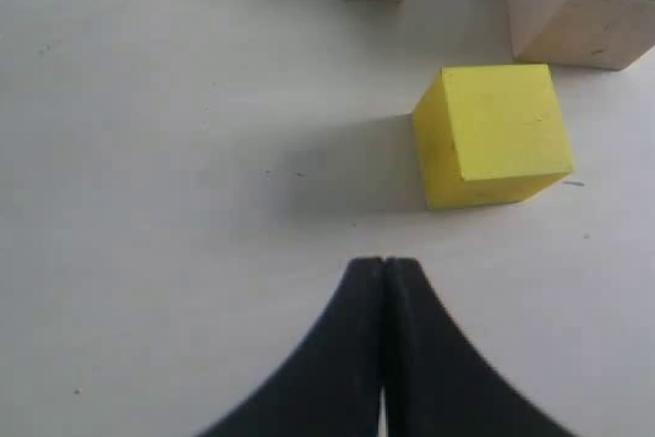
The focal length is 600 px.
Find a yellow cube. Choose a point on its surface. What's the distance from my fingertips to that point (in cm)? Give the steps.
Where the fingertips would meet: at (391, 303), depth ≈ 12.0 cm
Yellow cube: at (487, 121), depth ≈ 29.5 cm
Forward = object depth − fingertip depth = 29.5 − 12.0 = 17.5 cm
Right of the fingertips ≈ 5.0 cm
Down from the fingertips ≈ -4.2 cm
Straight-line distance = √(forward² + right² + down²) = √(17.5² + 5.0² + (-4.2)²) = 18.7 cm
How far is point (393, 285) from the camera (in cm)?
10.2
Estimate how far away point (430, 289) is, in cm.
10.3
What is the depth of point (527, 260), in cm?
33.9
